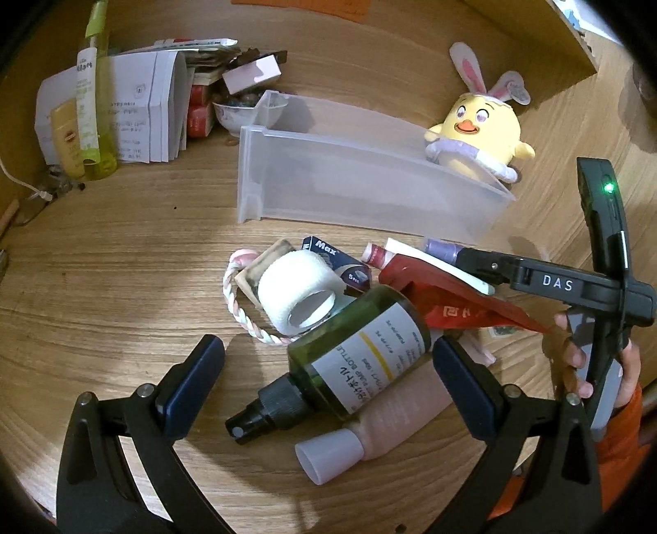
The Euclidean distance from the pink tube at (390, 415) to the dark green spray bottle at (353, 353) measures 4.5 centimetres.
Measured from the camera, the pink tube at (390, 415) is 10.1 centimetres away.
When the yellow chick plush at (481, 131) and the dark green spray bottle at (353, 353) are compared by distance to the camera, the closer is the dark green spray bottle.
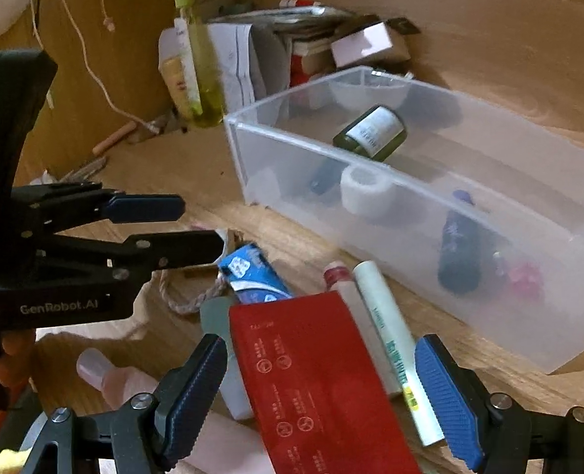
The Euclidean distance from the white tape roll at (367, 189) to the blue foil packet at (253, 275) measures 8.0 centimetres.
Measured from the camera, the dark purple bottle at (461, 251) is 12.2 centimetres away.
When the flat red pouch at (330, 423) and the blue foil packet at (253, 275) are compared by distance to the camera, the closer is the flat red pouch.
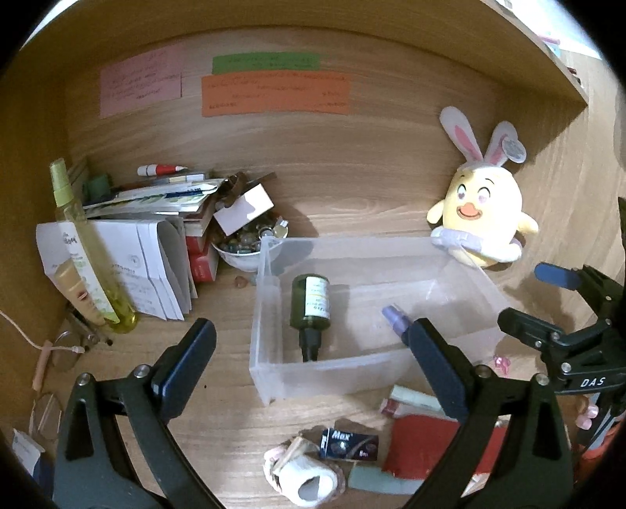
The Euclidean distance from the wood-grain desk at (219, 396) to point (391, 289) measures 25.2 centimetres.
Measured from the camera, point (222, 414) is 17.0 centimetres away.
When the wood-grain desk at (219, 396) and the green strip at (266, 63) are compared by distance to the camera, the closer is the wood-grain desk.
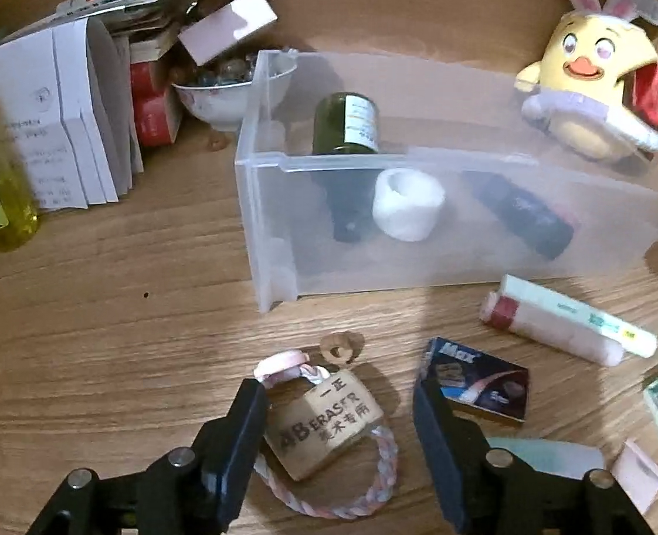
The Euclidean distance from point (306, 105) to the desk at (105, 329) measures 19.7 centimetres.
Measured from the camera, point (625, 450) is 10.9 centimetres away.
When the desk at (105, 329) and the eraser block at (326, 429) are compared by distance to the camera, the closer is the eraser block.
